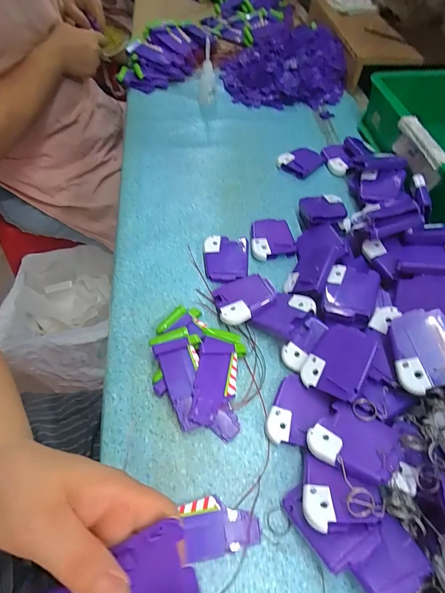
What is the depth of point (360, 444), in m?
0.268
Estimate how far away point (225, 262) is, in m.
0.399
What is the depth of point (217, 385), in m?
0.313
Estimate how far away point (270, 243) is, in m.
0.424
